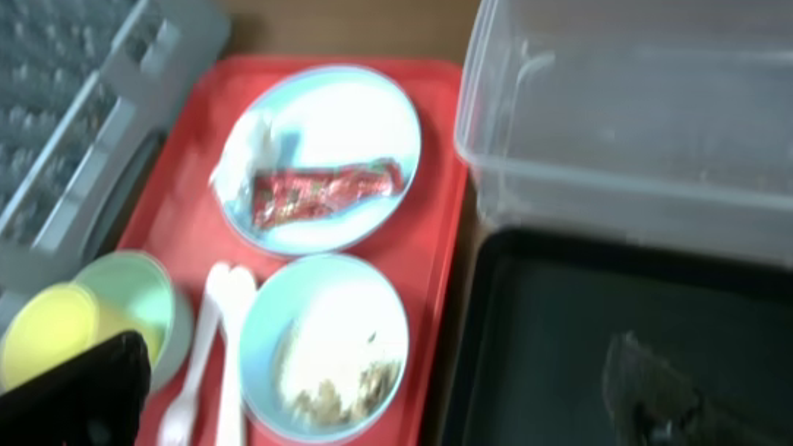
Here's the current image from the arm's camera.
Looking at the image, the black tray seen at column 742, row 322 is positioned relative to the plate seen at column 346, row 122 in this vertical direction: down.
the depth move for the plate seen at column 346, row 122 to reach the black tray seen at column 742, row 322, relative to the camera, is closer
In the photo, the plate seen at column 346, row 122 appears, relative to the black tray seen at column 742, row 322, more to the left.
